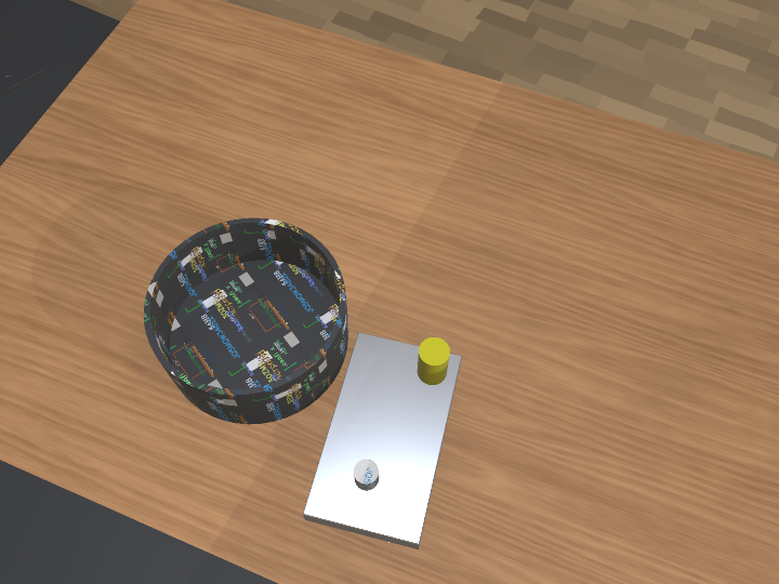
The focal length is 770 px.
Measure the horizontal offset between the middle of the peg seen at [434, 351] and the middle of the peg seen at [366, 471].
Approximately 7.5 cm
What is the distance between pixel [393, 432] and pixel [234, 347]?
Approximately 11.4 cm
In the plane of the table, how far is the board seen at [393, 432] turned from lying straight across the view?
Approximately 76°
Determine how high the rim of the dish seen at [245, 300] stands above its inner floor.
Approximately 4.3 cm
